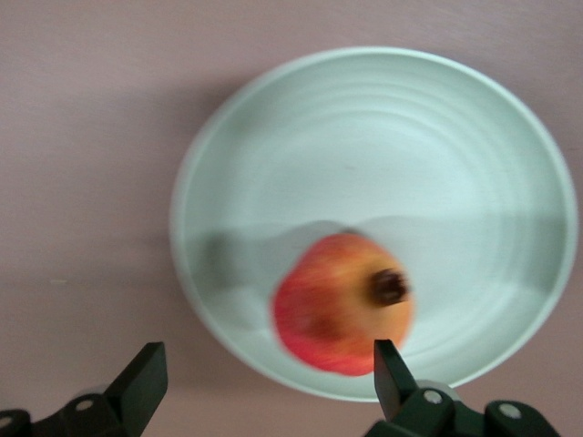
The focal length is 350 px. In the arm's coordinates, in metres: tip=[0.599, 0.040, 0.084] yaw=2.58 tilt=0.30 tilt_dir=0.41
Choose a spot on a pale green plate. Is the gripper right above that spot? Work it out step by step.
Pale green plate: pixel (397, 146)
Going straight down, the gripper lands at: (287, 294)
Gap right in the picture ~ 0.059 m
Gap up in the picture ~ 0.081 m
Picture right, in the arm's axes = (cos(yaw), sin(yaw)) = (cos(2.58), sin(2.58)) = (-0.846, 0.533)
Picture up, in the arm's axes = (-sin(yaw), cos(yaw)) = (-0.533, -0.846)
Move = gap right * picture right + gap up * picture up = 0.059 * (-0.846, 0.533) + 0.081 * (-0.533, -0.846) = (-0.093, -0.037) m
Goal = tip + move = (0.599, 0.040) + (-0.093, -0.037) = (0.506, 0.003) m
Length of the move = sqrt((-0.093)**2 + (-0.037)**2) = 0.100 m
Lined up (within 0.02 m)? 0.100 >= 0.02, so no
